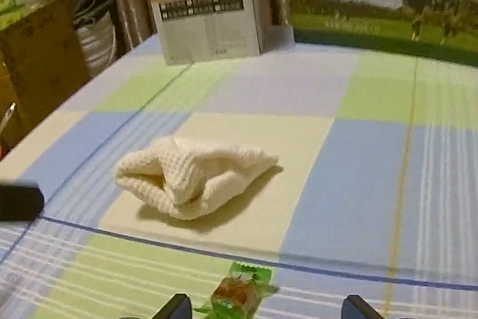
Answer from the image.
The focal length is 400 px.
If the robot picked up the cardboard box near [29, 64], it would carry it to the white cloth near [184, 178] by moving it to the right in the frame.
If the robot picked up the cardboard box near [29, 64], it would carry it to the small green packet near [232, 306] by moving it to the right in the frame.
In image terms, the vertical direction the cardboard box near [29, 64] must move to reach the small green packet near [232, 306] is down.
